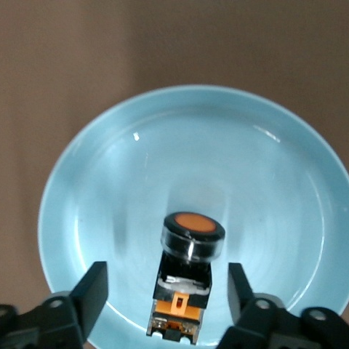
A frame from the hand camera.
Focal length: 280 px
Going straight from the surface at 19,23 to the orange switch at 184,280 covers 7 in.
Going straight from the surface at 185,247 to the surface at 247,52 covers 4 in.
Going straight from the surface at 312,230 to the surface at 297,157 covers 2 in.
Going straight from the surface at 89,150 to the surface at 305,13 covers 6 in.
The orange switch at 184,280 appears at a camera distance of 6 in.
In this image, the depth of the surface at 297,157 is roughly 6 in.
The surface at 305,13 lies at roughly 6 in from the camera.
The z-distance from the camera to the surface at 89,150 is 6 in.
